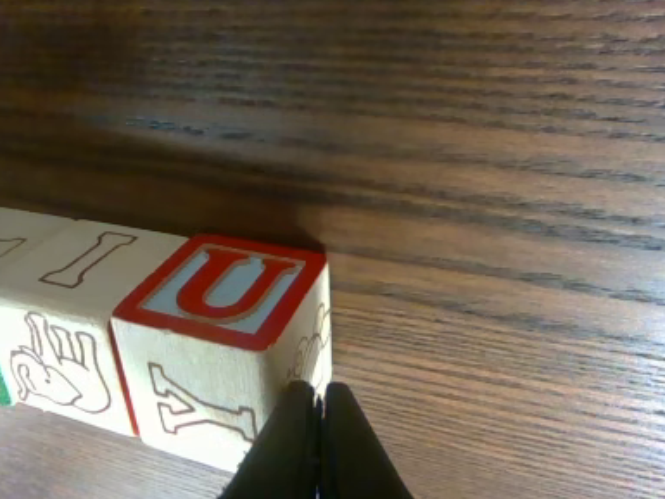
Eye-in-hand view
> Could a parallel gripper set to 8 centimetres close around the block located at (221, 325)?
yes
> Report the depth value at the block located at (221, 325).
That's 9.2 centimetres.
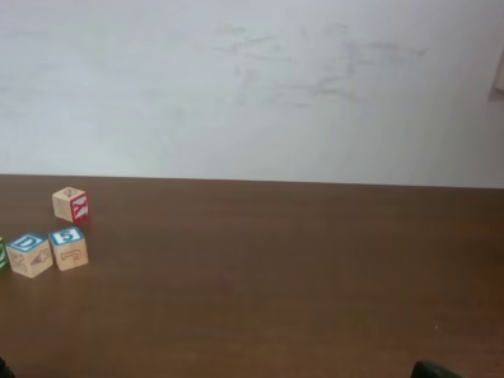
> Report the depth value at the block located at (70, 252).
That's 41.9 centimetres.
